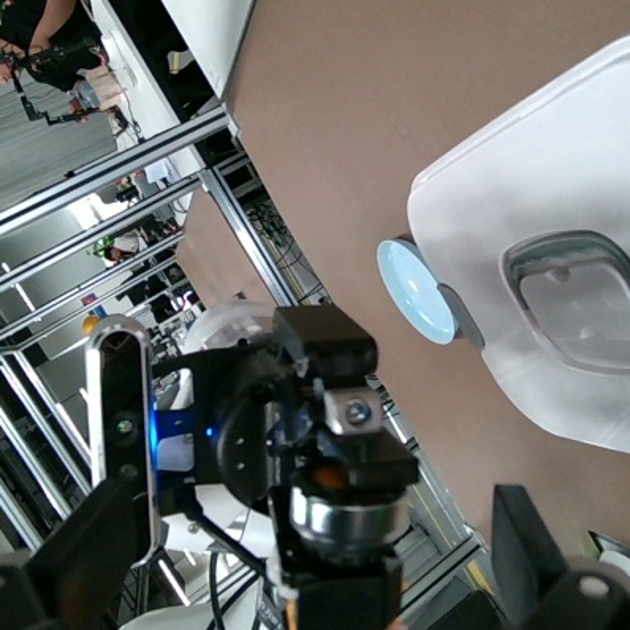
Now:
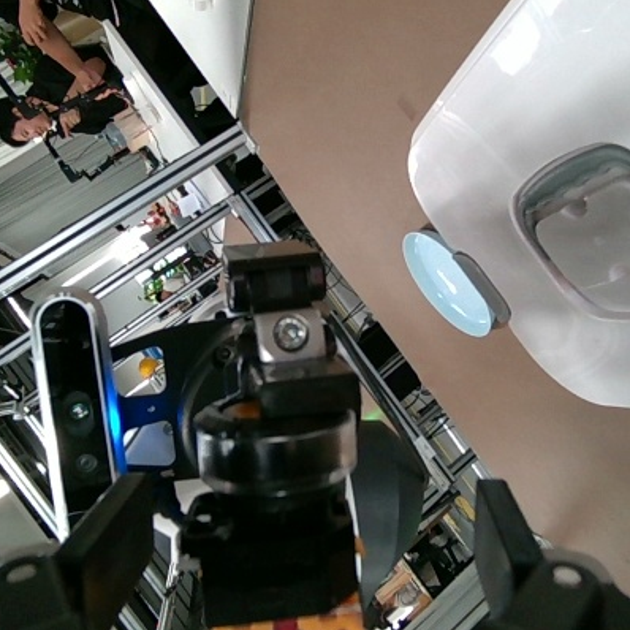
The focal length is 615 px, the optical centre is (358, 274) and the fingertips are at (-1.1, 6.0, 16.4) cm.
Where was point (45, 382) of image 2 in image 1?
[98, 403]
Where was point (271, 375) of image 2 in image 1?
[341, 445]
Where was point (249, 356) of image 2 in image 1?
[318, 422]
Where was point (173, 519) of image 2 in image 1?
[198, 523]
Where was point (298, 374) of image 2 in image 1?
[361, 444]
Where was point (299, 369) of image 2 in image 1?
[362, 440]
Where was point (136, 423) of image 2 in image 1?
[165, 434]
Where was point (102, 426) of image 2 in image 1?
[143, 442]
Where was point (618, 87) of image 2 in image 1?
[610, 193]
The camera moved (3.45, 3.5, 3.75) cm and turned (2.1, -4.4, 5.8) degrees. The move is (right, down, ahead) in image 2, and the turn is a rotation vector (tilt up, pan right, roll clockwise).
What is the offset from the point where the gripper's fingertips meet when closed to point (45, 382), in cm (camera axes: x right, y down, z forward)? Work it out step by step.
Same point in image 1: (98, 403)
Lens distortion: small
Without the rotation = (98, 403) rotated by (-2.1, 4.4, -5.8) degrees = (165, 446)
Disparity in x = 165 - 45 = 120 px
Pixels from centre = 165 - 358 = -193 px
Depth = (focal length * move right - pixels from centre * move ahead) / disparity = (615 * 3.45 - (-193) * 3.75) / 120 = (2121.75 - (-723.75)) / 120 = 2845.5 / 120 = 23.7 cm
Right of the camera = (x - centre x) * depth / focal length = (45 - 358) * 23.7 / 615 = -12.1 cm
Down from the camera = (y - centre y) * depth / focal length = (382 - 274) * 23.7 / 615 = 4.2 cm
Offset = (right, down, depth) - fingertips = (-12.1, 4.2, 23.7) - (-1.1, 6.0, 16.4) = (-11.0, -1.8, 7.3) cm
Between the fingers? no
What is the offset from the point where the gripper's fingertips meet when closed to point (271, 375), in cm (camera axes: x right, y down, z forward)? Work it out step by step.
Same point in image 1: (341, 445)
Lens distortion: small
Without the rotation = (341, 445) rotated by (-2.1, 4.4, -5.8) degrees = (407, 468)
Disparity in x = 407 - 271 = 136 px
Pixels from centre = 407 - 358 = 49 px
Depth = (focal length * move right - pixels from centre * move ahead) / disparity = (615 * 3.45 - 49 * 3.75) / 136 = (2121.75 - 183.75) / 136 = 1938 / 136 = 14.2 cm
Right of the camera = (x - centre x) * depth / focal length = (271 - 358) * 14.2 / 615 = -2.0 cm
Down from the camera = (y - centre y) * depth / focal length = (375 - 274) * 14.2 / 615 = 2.3 cm
Offset = (right, down, depth) - fingertips = (-2.0, 2.3, 14.2) - (-1.1, 6.0, 16.4) = (-0.9, -3.7, -2.2) cm
Between the fingers? no
